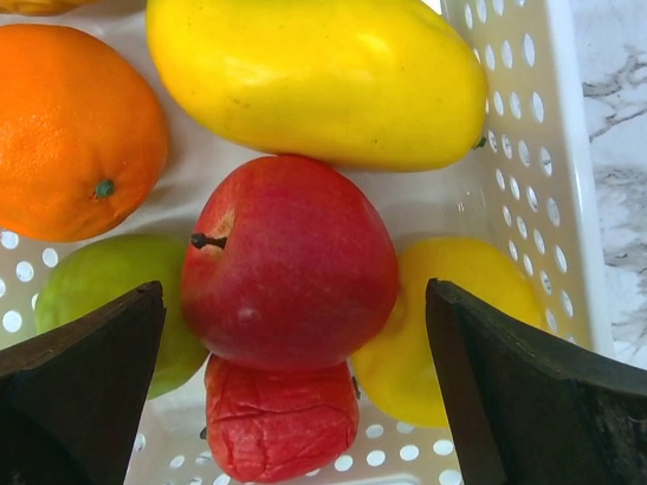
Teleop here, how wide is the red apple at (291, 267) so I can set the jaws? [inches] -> Maybe 2.8 in.
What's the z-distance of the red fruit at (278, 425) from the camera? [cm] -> It's about 17.9 cm away.
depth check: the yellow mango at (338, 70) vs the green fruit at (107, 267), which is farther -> The green fruit is more distant.
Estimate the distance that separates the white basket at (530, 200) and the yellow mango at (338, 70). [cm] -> 7.4 cm
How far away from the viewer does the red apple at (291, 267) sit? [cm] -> 13.8 cm from the camera.
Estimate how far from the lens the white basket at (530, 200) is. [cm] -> It's about 14.9 cm away.
